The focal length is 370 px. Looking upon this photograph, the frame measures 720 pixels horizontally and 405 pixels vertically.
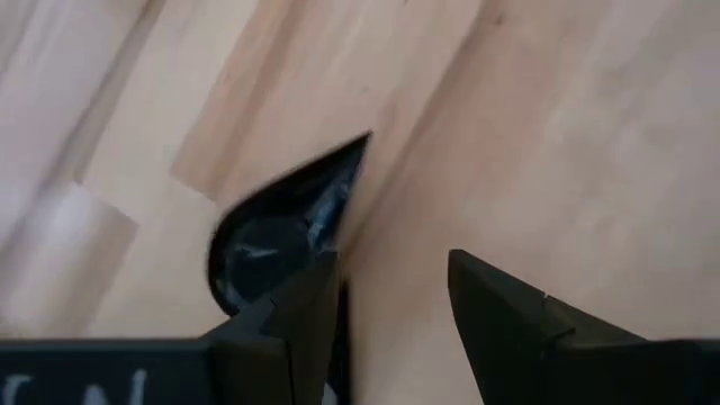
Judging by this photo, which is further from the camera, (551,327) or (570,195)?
(570,195)

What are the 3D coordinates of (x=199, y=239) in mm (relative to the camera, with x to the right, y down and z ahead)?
(-75, 15, 167)

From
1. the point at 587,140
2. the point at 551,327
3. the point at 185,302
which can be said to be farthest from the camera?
the point at 185,302

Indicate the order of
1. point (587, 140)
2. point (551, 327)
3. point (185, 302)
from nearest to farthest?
point (551, 327)
point (587, 140)
point (185, 302)

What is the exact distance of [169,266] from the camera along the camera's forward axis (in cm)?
16.9

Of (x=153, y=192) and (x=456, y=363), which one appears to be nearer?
(x=456, y=363)

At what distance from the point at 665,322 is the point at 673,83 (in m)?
0.090

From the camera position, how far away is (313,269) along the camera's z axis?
0.297 feet

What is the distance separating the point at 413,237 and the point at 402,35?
0.281ft

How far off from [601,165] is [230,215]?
15.1cm

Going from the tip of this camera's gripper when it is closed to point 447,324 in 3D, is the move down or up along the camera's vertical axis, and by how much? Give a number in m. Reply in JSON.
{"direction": "down", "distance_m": 0.029}

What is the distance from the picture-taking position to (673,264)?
5.32 inches

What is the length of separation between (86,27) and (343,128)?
143 millimetres

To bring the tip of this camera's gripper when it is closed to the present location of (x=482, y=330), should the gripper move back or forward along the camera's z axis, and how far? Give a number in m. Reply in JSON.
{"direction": "back", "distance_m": 0.027}

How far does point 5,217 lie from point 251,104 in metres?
0.143

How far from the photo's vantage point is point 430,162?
0.151 metres

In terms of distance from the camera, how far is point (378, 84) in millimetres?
155

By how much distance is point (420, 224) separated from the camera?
151 millimetres

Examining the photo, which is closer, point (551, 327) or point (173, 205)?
point (551, 327)

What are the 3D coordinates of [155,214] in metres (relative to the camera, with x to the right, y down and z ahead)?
(-0.098, 0.004, 0.171)

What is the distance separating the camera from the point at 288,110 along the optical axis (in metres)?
0.161

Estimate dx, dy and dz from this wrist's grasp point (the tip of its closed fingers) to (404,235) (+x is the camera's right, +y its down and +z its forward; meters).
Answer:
(0.007, -0.007, 0.042)

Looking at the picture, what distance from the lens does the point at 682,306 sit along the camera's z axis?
0.134m

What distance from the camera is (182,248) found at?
168 mm

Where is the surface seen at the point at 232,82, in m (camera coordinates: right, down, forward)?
(-0.060, -0.057, 0.166)

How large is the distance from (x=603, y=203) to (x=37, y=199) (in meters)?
0.260

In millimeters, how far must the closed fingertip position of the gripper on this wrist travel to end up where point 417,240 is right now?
43
